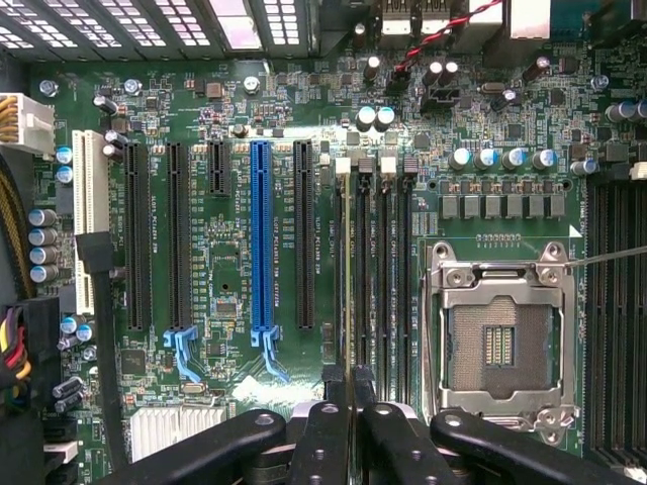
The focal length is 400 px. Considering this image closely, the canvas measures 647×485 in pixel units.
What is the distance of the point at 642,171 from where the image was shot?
0.18 m

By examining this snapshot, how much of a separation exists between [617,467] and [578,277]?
8.9 centimetres

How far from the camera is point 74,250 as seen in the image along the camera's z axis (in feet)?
0.65

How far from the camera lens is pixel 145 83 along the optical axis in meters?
0.20

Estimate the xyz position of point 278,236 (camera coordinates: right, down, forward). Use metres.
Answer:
(-0.022, -0.005, 0.197)

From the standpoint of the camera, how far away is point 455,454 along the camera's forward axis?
92 mm

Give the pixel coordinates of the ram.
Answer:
(348, 294)

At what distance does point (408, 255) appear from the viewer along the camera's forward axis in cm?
19.5

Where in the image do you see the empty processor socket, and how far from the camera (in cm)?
(496, 337), 19.5 cm

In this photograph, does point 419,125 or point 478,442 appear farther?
point 419,125

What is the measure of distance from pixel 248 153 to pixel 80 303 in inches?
4.18

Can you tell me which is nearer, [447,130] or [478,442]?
[478,442]

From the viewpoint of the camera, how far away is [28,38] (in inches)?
6.84

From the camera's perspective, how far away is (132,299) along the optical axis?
19.3cm

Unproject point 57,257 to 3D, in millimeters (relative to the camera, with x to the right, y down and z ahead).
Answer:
(-133, 5, 197)

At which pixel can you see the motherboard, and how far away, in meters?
[234, 254], 0.197 meters

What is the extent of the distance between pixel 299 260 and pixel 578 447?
0.17 m

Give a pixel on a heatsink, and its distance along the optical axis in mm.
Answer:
(173, 428), 191 mm

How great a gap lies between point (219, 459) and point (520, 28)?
0.624ft

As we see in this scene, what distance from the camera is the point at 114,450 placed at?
0.645 ft
